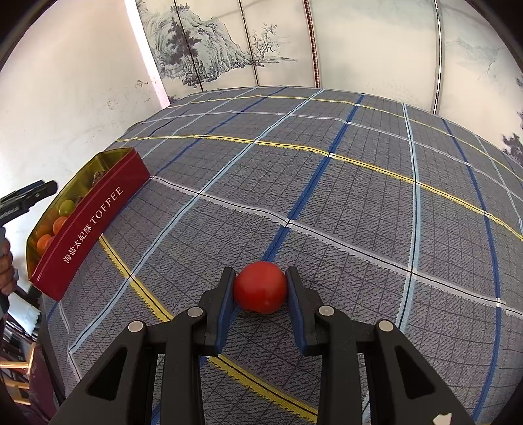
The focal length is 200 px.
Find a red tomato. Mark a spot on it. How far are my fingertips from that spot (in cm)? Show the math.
Where the fingertips would meet: pixel (261, 278), depth ≈ 12.9 cm
Red tomato: pixel (260, 285), depth ≈ 10.0 cm
Ahead = object depth - fingertip depth = 10.0 - 12.9 = -2.9 cm
Right of the fingertips ≈ -0.1 cm
Down from the fingertips ≈ -0.4 cm
Straight-line distance = √(ahead² + right² + down²) = √((-2.9)² + (-0.1)² + (-0.4)²) = 2.9 cm
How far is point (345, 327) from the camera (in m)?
0.065
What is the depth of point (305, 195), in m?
0.174
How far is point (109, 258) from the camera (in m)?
0.167
